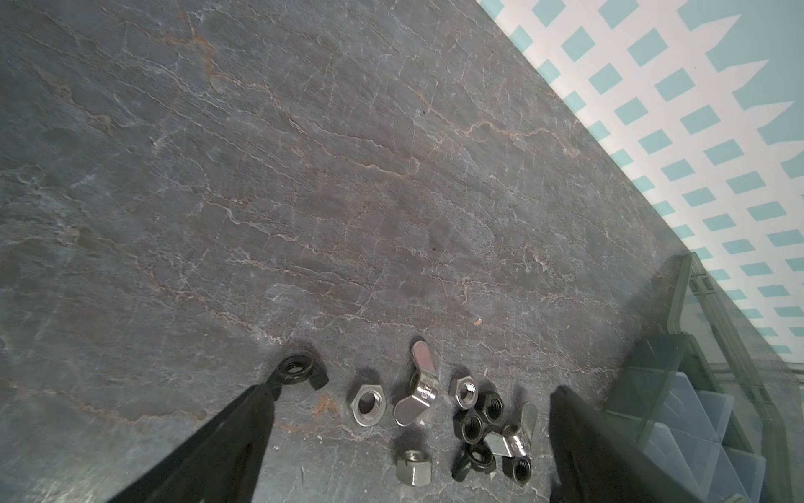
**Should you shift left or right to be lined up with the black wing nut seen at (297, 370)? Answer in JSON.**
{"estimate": "left"}

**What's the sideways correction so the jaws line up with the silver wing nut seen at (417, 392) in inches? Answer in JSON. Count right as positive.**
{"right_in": 0.3}

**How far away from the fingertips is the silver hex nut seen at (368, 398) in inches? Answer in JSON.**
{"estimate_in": 4.7}

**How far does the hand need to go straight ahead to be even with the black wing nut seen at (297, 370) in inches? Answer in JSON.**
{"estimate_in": 2.5}

